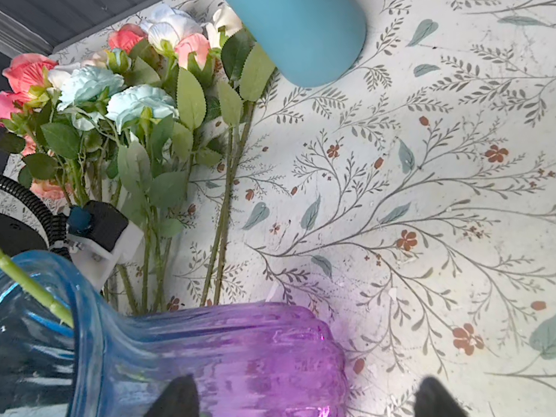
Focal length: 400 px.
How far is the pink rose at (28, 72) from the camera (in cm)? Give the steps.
Physical span ≈ 5.9 cm
Edge pixels: (13, 90), (43, 55)
Span in pixels = √((43 − 13)² + (90 − 55)²) = 46 px
Depth = focal length × physical span ÷ span in pixels = 400 × 5.9 ÷ 46 = 51.3 cm
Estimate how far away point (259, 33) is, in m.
0.360
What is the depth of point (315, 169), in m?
0.382
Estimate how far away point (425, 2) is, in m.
0.385
